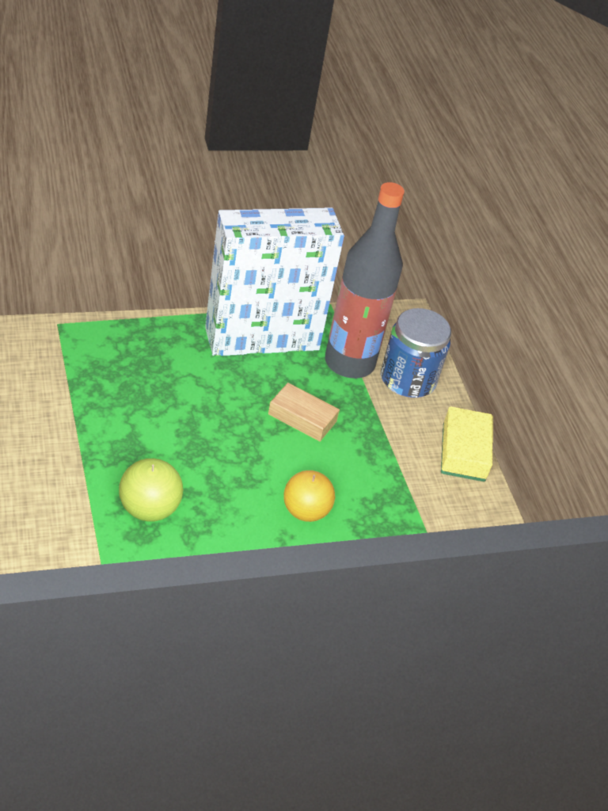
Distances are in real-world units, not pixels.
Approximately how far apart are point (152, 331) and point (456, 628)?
37.42 inches

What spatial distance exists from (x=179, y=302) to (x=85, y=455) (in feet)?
4.31

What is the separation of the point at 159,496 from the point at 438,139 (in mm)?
2323

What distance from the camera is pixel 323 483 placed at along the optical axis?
1386mm

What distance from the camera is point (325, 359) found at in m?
1.62

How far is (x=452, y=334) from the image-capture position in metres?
2.78

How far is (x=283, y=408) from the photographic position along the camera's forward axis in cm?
150.9

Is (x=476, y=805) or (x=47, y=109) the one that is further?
(x=47, y=109)

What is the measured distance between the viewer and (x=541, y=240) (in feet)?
10.20

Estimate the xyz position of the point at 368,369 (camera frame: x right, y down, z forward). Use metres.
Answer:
(0.092, -0.052, 1.605)

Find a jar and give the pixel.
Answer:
[416,352]

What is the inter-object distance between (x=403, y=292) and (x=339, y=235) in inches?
54.90

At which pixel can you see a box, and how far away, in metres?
(271,279), 1.515 metres

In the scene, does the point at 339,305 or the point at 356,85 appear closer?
the point at 339,305

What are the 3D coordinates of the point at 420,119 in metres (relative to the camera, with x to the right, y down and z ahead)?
(0.360, -0.881, 3.456)

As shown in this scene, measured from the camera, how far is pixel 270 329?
1.58 meters

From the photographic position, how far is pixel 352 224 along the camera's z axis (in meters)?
3.03

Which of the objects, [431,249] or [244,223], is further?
[431,249]

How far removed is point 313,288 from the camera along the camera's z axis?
1544 millimetres
